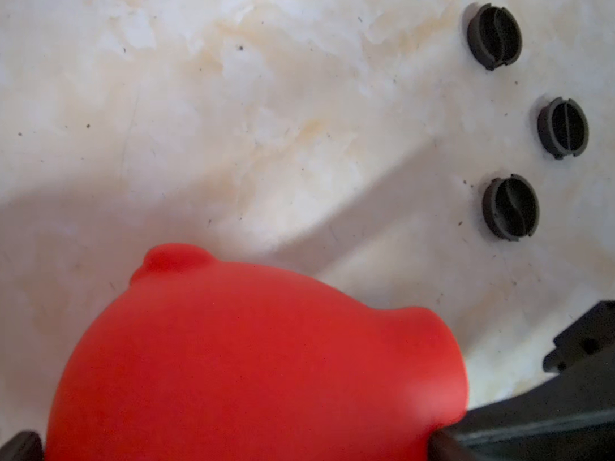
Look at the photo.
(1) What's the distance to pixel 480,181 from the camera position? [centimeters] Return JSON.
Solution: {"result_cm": 24.4}
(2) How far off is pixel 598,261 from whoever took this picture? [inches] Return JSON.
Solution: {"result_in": 11.1}
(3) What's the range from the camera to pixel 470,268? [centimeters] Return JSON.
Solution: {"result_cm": 23.3}
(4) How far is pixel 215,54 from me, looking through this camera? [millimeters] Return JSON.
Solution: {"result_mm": 176}
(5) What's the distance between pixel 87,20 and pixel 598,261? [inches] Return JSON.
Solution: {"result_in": 12.5}
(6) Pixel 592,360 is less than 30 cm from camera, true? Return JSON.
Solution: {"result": true}
